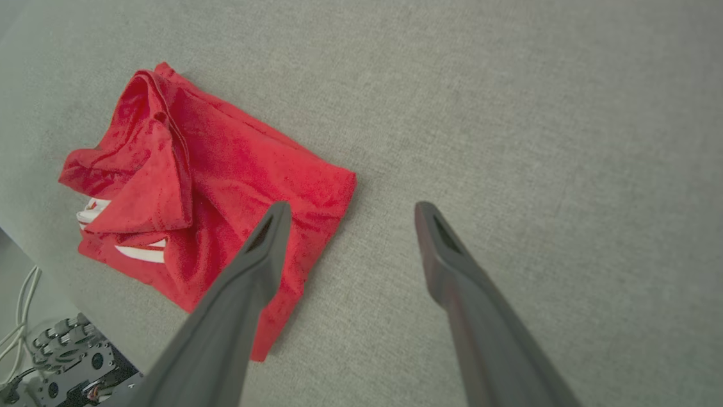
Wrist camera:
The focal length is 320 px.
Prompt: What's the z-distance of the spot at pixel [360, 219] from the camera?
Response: 22.0 cm

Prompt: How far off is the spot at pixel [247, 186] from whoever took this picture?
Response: 21.7 cm

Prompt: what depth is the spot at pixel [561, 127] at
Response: 21.0 cm

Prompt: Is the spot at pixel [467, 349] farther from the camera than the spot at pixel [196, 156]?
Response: No

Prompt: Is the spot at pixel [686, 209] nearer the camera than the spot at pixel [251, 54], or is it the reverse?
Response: The spot at pixel [686, 209]

